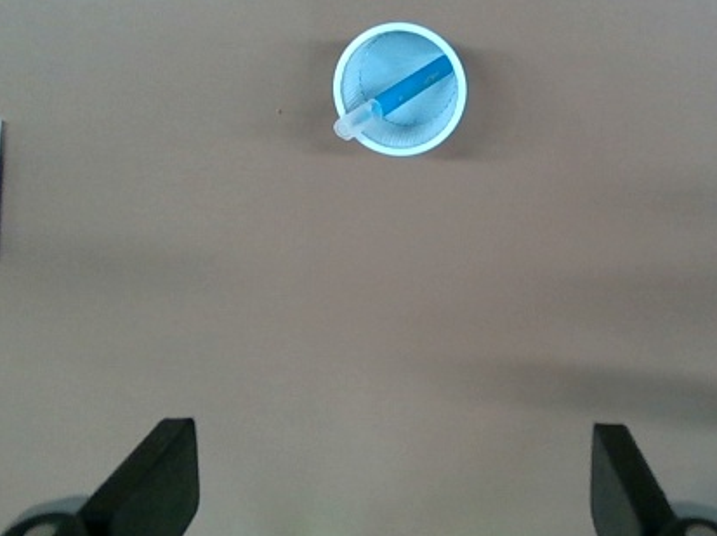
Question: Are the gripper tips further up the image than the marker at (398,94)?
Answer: No.

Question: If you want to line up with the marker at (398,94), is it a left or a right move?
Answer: For the marker at (398,94), it's left.

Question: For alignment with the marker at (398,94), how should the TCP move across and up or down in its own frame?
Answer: Move 0.020 m to the left and 0.094 m up.

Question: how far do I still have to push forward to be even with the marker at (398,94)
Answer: Looks like 0.334 m.

